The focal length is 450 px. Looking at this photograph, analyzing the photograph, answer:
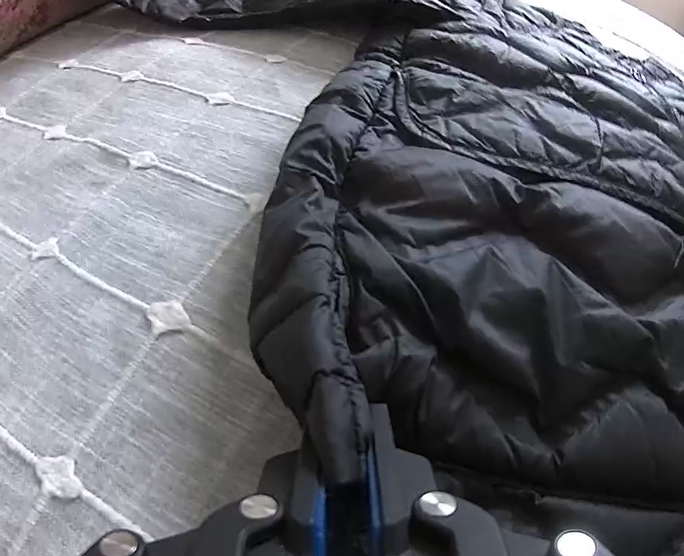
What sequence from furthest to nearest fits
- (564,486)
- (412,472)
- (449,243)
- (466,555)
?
(449,243) > (564,486) > (412,472) > (466,555)

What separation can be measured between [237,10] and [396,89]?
0.675ft

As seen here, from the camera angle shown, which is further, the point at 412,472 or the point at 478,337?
the point at 478,337

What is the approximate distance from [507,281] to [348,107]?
0.408ft

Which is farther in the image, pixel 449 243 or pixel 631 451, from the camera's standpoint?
pixel 449 243

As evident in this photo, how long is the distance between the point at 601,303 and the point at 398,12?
298 millimetres

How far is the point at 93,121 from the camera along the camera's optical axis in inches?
9.10

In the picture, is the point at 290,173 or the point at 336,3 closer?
the point at 290,173

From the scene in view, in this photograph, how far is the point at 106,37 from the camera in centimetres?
31.0

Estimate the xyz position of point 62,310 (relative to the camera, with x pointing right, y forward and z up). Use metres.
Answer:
(-0.110, 0.154, -0.011)

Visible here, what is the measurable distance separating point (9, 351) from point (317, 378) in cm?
12.3

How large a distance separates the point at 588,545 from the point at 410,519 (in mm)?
33

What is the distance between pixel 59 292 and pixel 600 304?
21.0 cm

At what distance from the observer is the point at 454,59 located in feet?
0.927

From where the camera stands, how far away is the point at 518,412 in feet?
0.424

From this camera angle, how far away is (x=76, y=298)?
0.158 m

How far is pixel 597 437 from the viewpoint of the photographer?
0.122 m

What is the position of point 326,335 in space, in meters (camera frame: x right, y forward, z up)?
(-0.004, 0.123, -0.016)

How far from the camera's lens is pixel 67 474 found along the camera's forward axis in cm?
11.7

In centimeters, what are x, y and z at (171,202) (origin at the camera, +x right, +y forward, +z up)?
(-7.9, 19.8, 3.6)

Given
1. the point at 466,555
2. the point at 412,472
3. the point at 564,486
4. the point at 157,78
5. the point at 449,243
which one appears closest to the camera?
the point at 466,555

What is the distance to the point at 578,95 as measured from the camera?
27.8 centimetres

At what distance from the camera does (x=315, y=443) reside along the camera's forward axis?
0.316 feet
